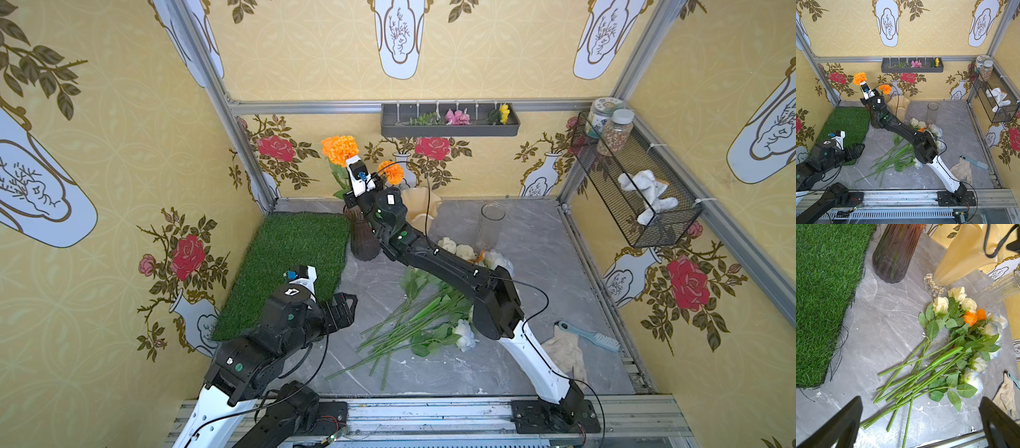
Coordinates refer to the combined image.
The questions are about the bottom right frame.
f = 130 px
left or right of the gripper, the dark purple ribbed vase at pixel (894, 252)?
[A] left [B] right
[A]
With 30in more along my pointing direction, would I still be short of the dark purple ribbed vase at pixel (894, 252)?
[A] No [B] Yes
[A]
